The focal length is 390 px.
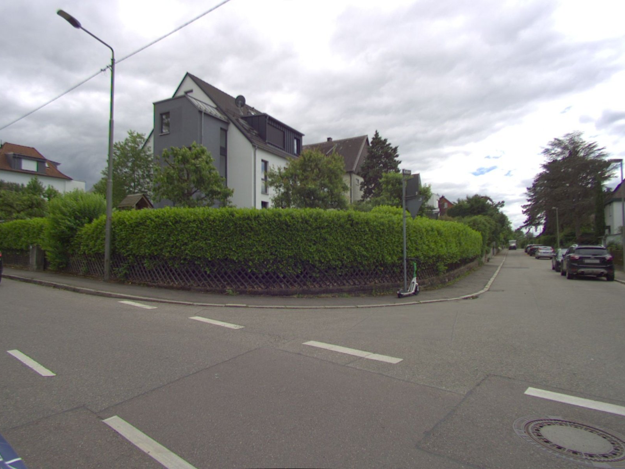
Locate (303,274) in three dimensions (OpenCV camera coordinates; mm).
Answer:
(-271, 1108, 11246)

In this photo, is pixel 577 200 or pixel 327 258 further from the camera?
pixel 577 200

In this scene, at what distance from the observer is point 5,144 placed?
49209 millimetres

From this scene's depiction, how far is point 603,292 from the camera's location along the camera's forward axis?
15.0m

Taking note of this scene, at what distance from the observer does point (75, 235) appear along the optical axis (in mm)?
14559

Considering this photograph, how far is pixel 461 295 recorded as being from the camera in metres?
13.8

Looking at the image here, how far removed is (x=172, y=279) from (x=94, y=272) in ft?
14.1

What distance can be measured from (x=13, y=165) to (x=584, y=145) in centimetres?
7765

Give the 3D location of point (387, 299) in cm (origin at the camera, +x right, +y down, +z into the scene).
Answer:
(225, 190, 1191)

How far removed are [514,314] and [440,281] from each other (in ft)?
17.8

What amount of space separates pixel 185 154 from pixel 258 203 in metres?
12.0

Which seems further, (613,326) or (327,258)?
(327,258)

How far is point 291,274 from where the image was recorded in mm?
11211

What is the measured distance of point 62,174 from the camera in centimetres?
5204

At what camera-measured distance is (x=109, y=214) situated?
1570cm

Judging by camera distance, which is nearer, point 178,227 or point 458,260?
point 178,227

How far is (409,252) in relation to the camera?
13.5m

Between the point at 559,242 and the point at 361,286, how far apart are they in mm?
65795

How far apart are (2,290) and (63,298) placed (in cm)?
334

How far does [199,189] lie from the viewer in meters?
15.4

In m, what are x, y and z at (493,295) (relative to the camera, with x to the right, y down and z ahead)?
(6.33, 2.08, 14.07)

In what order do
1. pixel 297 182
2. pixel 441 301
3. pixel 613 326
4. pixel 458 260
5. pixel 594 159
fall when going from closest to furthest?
pixel 613 326, pixel 441 301, pixel 297 182, pixel 458 260, pixel 594 159

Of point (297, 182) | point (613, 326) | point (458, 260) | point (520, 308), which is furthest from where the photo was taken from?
point (458, 260)
